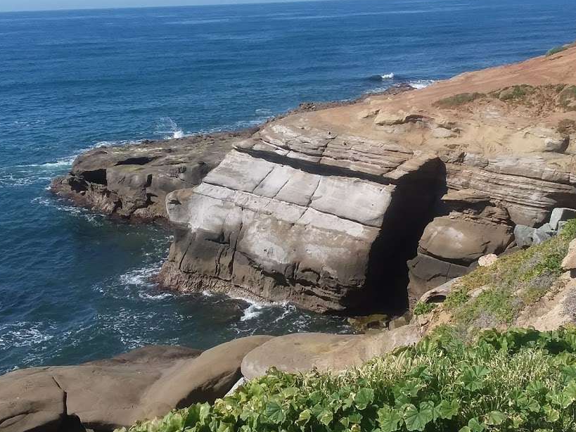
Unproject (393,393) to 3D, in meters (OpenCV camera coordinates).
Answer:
(1.21, 2.04, 7.22)

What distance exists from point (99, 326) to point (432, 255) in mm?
13531

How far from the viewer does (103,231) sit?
34290 mm

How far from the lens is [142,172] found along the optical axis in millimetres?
36853

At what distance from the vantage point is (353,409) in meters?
7.11

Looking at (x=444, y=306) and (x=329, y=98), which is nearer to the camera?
(x=444, y=306)

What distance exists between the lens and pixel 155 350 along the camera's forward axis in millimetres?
20757

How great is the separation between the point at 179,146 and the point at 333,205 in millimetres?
18846

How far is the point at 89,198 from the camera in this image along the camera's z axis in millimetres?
38059

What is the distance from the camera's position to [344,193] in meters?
25.7

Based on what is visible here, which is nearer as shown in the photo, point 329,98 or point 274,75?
point 329,98

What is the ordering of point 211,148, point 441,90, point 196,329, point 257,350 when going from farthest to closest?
point 211,148 > point 441,90 > point 196,329 > point 257,350

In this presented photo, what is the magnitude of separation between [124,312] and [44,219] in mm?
12271

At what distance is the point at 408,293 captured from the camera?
25185mm

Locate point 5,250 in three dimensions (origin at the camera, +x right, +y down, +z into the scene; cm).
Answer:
(-1428, 175, 3171)

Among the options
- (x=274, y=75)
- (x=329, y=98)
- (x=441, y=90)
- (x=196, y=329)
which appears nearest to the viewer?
(x=196, y=329)

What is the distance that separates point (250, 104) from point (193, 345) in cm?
3903

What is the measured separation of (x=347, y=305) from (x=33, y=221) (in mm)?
19887

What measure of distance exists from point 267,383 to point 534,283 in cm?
861

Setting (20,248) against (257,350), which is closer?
(257,350)

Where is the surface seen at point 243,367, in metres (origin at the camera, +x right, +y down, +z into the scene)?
(-1.02, 3.49, 14.51)

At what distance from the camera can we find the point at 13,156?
46524 millimetres

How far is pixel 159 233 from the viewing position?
3395 cm
